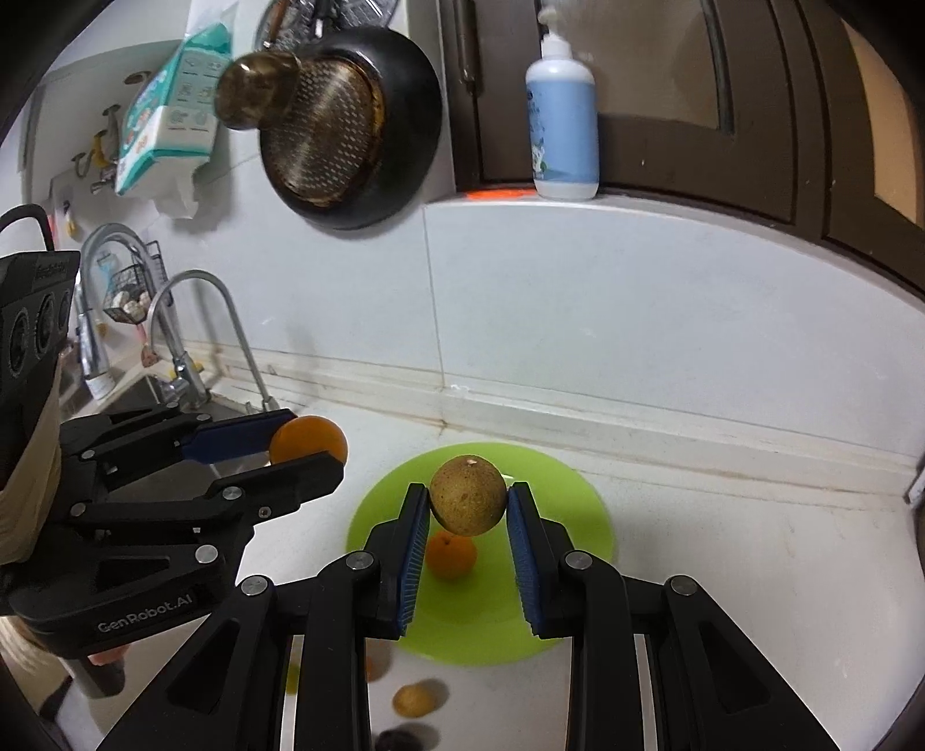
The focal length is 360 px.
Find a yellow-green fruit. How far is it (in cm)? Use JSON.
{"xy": [467, 489], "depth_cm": 10.7}
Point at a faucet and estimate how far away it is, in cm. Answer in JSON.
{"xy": [213, 280], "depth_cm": 30.2}
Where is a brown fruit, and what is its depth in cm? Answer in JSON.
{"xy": [412, 699], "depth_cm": 16.1}
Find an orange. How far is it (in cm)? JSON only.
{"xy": [303, 437], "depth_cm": 15.0}
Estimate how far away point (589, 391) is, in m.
0.343
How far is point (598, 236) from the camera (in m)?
0.257
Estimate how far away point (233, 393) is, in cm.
53.5
